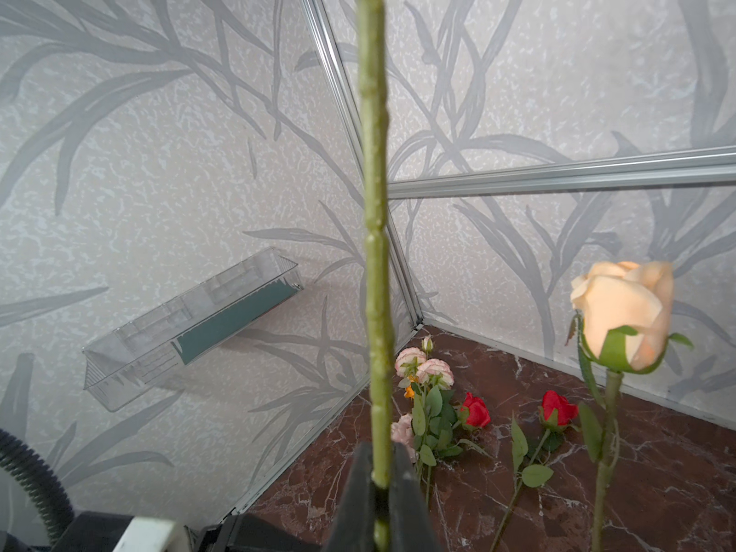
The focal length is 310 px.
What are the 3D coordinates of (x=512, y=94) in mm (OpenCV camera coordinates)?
(226, -265, 480)

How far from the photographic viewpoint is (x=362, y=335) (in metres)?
0.88

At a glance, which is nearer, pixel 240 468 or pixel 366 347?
pixel 240 468

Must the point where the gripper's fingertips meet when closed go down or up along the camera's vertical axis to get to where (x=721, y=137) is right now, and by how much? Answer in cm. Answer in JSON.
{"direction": "up", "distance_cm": 19.8}

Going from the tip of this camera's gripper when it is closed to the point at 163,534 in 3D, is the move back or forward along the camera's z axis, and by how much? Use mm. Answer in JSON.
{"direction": "forward", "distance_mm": 50}

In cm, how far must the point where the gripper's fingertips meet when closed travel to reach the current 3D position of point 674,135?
51.1

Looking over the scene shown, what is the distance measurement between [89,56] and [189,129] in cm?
14.7

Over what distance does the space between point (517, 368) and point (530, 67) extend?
0.54 meters

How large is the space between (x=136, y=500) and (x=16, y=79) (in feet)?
2.24

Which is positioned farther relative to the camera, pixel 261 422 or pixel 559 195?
pixel 261 422

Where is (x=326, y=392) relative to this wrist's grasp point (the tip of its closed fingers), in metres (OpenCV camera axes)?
(-0.111, 0.242, 0.743)

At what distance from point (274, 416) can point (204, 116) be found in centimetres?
62.2

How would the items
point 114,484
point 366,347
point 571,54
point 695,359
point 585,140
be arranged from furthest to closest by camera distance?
point 366,347 → point 114,484 → point 695,359 → point 585,140 → point 571,54

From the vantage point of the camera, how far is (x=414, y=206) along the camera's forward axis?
0.76 m

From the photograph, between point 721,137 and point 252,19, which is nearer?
point 721,137

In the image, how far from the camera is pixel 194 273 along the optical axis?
0.61m

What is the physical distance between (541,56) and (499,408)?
0.57 meters

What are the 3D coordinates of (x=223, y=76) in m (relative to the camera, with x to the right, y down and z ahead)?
(-0.270, -0.351, 0.595)

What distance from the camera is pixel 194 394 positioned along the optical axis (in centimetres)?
64.7

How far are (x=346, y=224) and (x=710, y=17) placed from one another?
2.134ft

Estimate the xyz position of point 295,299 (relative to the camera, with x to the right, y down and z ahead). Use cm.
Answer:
(-17.2, 5.2, 74.9)

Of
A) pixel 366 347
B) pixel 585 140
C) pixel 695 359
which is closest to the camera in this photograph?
pixel 585 140

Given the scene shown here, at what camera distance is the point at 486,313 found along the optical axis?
762 millimetres

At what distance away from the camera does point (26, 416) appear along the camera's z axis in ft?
1.66

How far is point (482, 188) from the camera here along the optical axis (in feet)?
1.87

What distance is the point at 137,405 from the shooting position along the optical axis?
59.1 cm

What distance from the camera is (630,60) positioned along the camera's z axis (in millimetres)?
366
